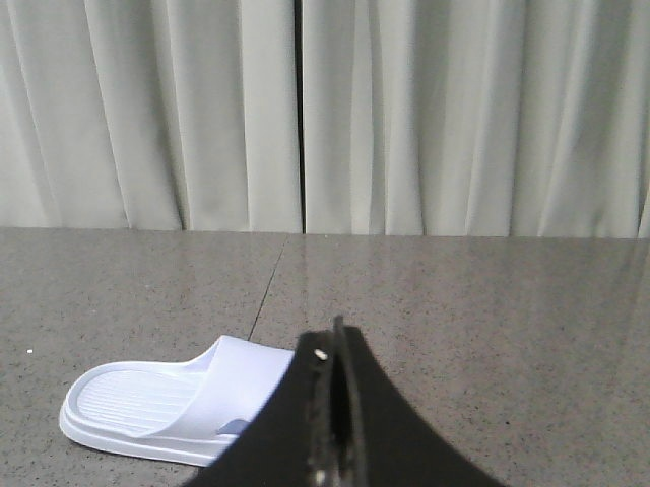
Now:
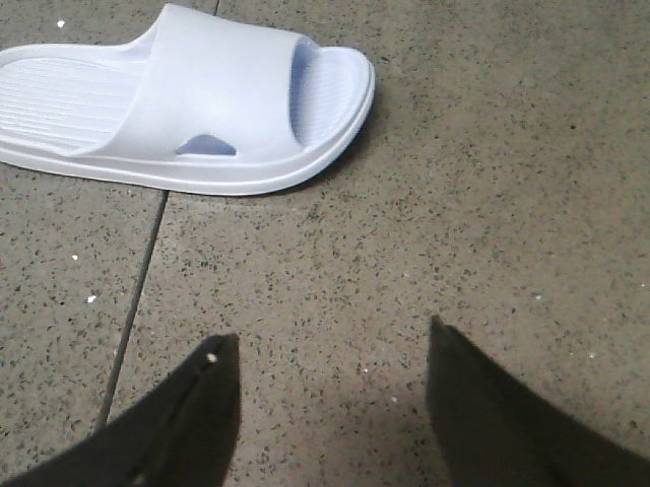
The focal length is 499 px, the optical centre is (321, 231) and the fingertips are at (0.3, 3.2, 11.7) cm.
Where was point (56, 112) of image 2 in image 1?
[130, 407]
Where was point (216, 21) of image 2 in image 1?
[254, 346]
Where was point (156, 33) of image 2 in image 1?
[214, 354]
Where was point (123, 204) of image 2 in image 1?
[167, 478]
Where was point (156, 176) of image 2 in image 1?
[198, 453]
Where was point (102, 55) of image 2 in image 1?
[168, 369]
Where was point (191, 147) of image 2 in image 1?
[228, 429]
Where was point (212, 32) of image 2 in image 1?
[251, 353]
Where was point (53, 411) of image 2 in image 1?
out of view
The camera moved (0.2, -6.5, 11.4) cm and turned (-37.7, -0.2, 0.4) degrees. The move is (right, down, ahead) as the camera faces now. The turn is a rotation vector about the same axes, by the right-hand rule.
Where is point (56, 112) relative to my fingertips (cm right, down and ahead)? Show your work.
Match in image 1: (130, 407)
Lens distortion: small
Corrected for the turn = (130, 407) rotated by (37.7, 0.2, -0.4) degrees = (134, 68)
Shift in x = 134 - 56 = 78 px
Pixels from centre = 134 - 321 = -187 px
Depth = (focal length * move right - pixels from centre * move ahead) / shift = (499 * 0.2 - (-187) * 11.4) / 78 = (99.8 - (-2131.8)) / 78 = 2231.6 / 78 = 28.6 cm
Right of the camera ~ -15.0 cm
Down from the camera ~ -6.8 cm
Offset = (right, down, depth) - fingertips = (-15.0, -6.8, 28.6) - (0.3, 3.2, 11.7) = (-15.3, -10.0, 16.9) cm
Would the fingertips close on that exact spot? no
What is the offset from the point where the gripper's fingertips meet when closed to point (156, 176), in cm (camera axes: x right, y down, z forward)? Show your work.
Match in image 1: (198, 453)
Lens distortion: small
Corrected for the turn = (198, 453) rotated by (37.7, 0.2, -0.4) degrees = (208, 110)
Shift in y = 110 - 176 = -66 px
Pixels from centre = 110 - 231 = -121 px
Depth = (focal length * move down - pixels from centre * move ahead) / shift = (499 * (-6.5) - (-121) * 11.4) / (-66) = (-3243.5 - (-1379.4)) / (-66) = -1864.1 / (-66) = 28.2 cm
Right of the camera = (x - centre x) * depth / focal length = (156 - 321) * 28.2 / 499 = -9.3 cm
Down from the camera = (y - centre y) * depth / focal length = (176 - 231) * 28.2 / 499 = -3.1 cm
Offset = (right, down, depth) - fingertips = (-9.3, -3.1, 28.2) - (0.3, 3.2, 11.7) = (-9.6, -6.3, 16.5) cm
Would the fingertips close on that exact spot? no
